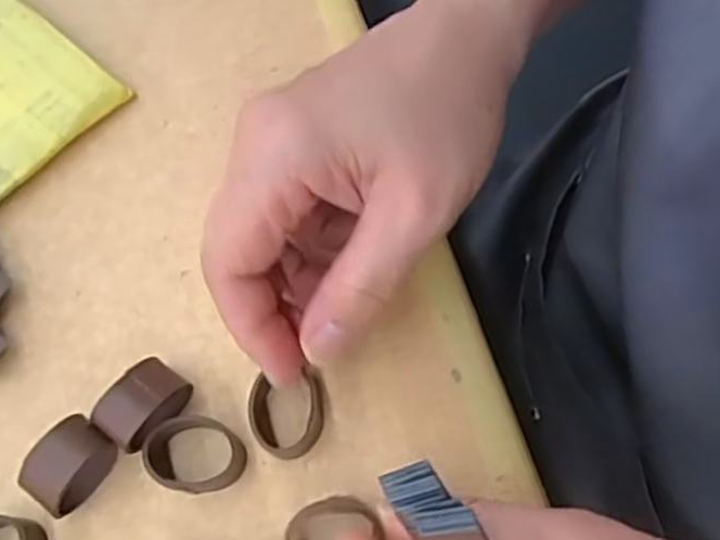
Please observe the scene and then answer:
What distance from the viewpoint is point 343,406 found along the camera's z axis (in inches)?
11.25

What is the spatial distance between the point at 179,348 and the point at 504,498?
0.434 feet

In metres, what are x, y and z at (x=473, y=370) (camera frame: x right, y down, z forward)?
(0.043, 0.038, 0.289)

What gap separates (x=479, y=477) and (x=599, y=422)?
0.116m

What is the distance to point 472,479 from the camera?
27.4cm

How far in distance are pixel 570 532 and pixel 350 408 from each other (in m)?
0.095

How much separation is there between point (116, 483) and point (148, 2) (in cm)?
21.2

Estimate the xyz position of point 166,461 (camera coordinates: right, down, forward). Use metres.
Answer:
(-0.070, 0.069, 0.280)

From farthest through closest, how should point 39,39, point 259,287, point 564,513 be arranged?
1. point 39,39
2. point 259,287
3. point 564,513

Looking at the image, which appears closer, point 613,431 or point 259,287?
point 259,287

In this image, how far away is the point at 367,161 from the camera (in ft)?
0.785

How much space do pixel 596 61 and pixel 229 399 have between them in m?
0.330

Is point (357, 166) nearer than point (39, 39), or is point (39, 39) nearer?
point (357, 166)

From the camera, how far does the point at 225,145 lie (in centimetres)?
32.8

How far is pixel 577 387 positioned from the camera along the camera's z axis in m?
0.371

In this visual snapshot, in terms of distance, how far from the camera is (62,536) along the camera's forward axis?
0.900ft

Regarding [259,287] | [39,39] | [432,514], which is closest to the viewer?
[432,514]

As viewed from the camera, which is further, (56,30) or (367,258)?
(56,30)

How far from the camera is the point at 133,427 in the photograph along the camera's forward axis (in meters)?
0.261

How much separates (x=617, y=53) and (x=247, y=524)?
0.365 metres

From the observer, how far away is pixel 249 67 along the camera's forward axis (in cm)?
34.0

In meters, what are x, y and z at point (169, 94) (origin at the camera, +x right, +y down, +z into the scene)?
(-0.082, -0.075, 0.335)

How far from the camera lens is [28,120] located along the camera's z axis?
1.062 ft
